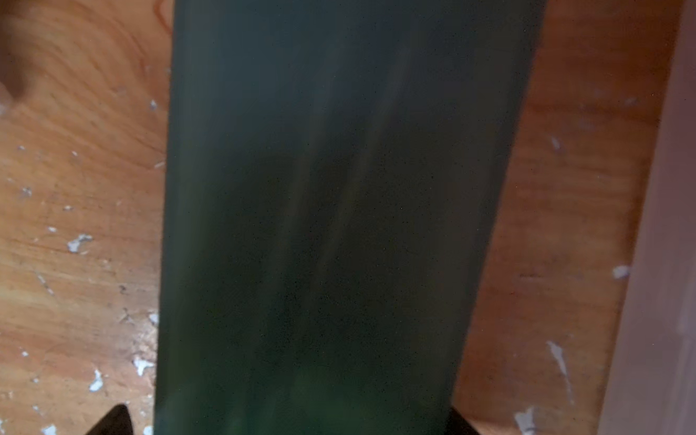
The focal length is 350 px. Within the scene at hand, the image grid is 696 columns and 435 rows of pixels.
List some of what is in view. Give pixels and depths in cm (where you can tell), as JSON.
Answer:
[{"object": "pencil case", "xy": [333, 185]}, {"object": "translucent box", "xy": [688, 241], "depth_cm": 10.2}]

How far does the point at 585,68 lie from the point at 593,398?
80 mm

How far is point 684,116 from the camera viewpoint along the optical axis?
0.318ft

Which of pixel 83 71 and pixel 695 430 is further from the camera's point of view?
pixel 695 430

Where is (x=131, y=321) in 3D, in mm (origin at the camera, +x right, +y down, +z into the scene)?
(-68, 31, 100)

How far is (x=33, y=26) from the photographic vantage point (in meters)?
0.084

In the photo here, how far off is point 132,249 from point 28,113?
4.7 cm

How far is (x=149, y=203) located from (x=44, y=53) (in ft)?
0.159

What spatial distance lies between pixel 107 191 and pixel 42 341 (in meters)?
0.055

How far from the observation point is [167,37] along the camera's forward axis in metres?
0.087

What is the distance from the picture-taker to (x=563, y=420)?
0.109m

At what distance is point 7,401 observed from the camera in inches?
4.05

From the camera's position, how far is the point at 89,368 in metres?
0.102

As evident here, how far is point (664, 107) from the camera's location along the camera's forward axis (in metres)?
0.097

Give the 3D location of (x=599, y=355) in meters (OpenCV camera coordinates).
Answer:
(0.064, 0.034, 0.106)

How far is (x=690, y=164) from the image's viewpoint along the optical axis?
0.099 meters
